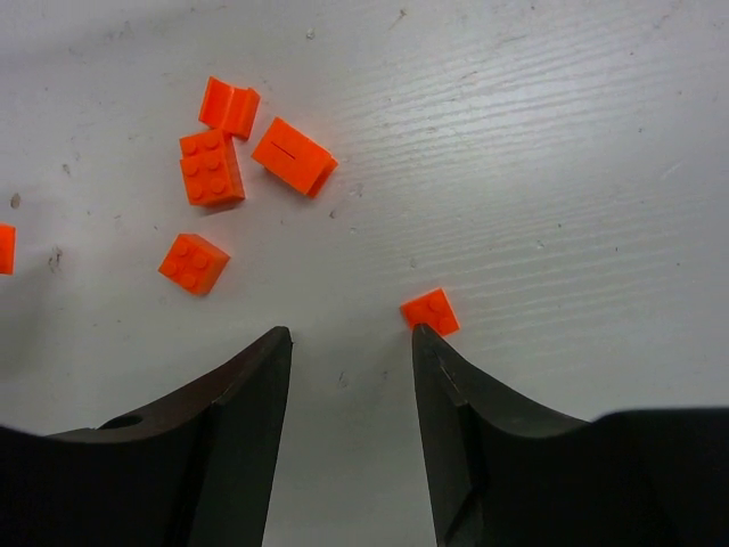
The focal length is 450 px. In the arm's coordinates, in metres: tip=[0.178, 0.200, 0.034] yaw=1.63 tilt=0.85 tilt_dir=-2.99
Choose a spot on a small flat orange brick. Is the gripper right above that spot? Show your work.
Small flat orange brick: pixel (431, 310)
Spot straight below the gripper: (357, 327)
Offset right in the image ≈ 0.026 m
Offset up in the image ≈ 0.006 m
Image right, in the arm's axes = (cos(yaw), sin(yaw)) = (cos(1.63), sin(1.63)) = (-0.059, 0.998)
Image up, in the arm's axes = (-sin(yaw), cos(yaw)) = (-0.998, -0.059)
Move = offset right × image right + offset up × image up = 0.026 × (-0.059, 0.998) + 0.006 × (-0.998, -0.059) = (-0.008, 0.026) m
Target = tip + move = (0.178, 0.200) + (-0.008, 0.026) = (0.170, 0.226) m
Length of the move = √((-0.008)² + 0.026²) = 0.027 m
Lined up (within 0.02 m)? 0.027 ≥ 0.02, so no
